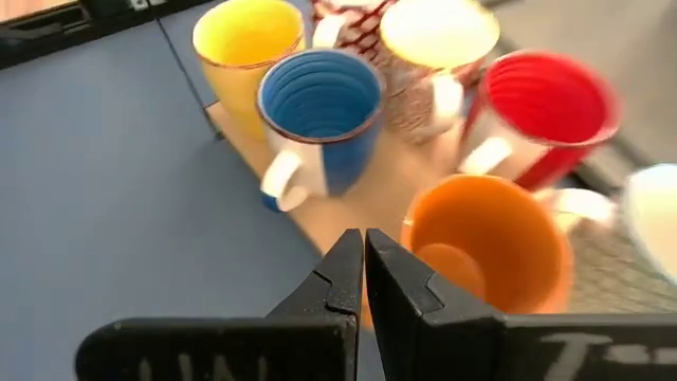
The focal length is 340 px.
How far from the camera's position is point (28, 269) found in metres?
0.322

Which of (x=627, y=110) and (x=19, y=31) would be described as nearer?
(x=19, y=31)

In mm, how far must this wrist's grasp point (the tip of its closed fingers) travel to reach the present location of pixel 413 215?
89

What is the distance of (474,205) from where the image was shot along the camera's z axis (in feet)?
0.732

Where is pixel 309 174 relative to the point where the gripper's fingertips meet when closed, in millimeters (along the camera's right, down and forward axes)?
(-30, -29, 142)

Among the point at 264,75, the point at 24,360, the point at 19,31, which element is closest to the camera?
the point at 264,75

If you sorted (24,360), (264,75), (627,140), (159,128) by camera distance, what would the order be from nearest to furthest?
(264,75) < (24,360) < (159,128) < (627,140)

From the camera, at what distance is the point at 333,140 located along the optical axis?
0.214m

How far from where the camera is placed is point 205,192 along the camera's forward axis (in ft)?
1.189

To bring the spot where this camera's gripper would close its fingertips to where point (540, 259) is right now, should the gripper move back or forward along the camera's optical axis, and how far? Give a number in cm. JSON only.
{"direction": "forward", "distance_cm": 8.5}

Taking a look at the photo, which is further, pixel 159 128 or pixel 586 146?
pixel 159 128

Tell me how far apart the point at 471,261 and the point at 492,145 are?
89 millimetres

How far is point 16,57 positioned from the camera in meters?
0.465

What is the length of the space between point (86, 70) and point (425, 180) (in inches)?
18.45

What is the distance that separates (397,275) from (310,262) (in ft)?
0.835

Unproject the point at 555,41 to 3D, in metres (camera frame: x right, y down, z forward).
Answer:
(1.094, -0.733, 1.700)

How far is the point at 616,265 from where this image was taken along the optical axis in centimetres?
19.0

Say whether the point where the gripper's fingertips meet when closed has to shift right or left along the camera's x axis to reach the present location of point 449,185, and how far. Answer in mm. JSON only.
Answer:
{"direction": "right", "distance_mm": 58}

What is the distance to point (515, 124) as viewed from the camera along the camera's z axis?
0.913 ft

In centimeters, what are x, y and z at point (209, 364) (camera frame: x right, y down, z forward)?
(-1.3, 1.8, 3.5)

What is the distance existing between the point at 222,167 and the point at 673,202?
1.194 ft

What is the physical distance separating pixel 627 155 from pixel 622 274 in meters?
1.535

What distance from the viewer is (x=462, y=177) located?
0.206m

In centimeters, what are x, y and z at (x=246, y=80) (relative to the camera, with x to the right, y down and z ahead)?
(-6.6, -8.0, 25.4)

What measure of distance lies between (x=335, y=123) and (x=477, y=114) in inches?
4.43

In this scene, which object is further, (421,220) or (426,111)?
(426,111)

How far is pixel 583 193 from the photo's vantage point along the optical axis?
202 mm
